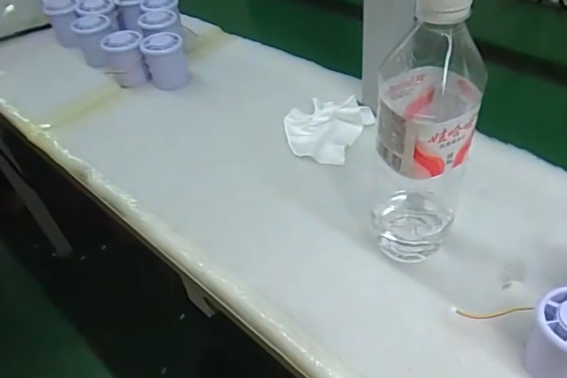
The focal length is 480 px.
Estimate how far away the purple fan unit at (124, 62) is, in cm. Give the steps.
Edges: (119, 30), (129, 87)
Physical span ~ 8.0 cm
Span in pixels = sqrt((129 - 119)**2 + (87 - 30)**2) = 58 px
Depth = focal length * physical span / span in pixels = 480 * 8.0 / 58 = 66.2 cm
